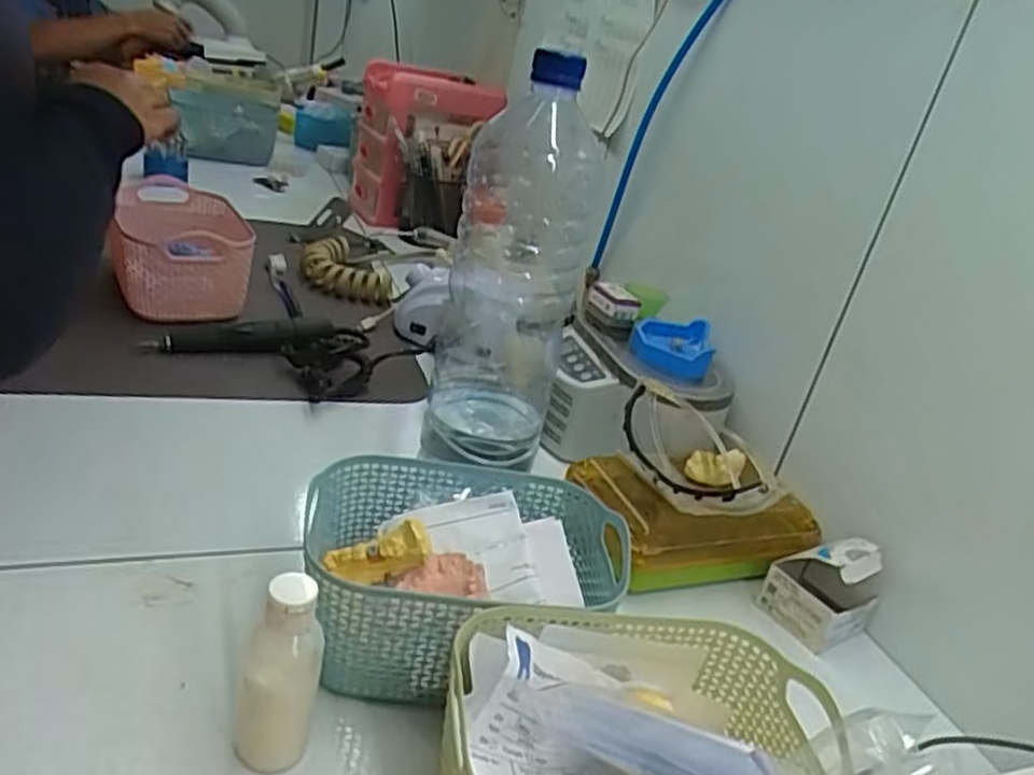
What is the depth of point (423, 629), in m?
0.41
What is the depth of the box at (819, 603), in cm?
54.1
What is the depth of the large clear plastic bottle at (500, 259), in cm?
52.7
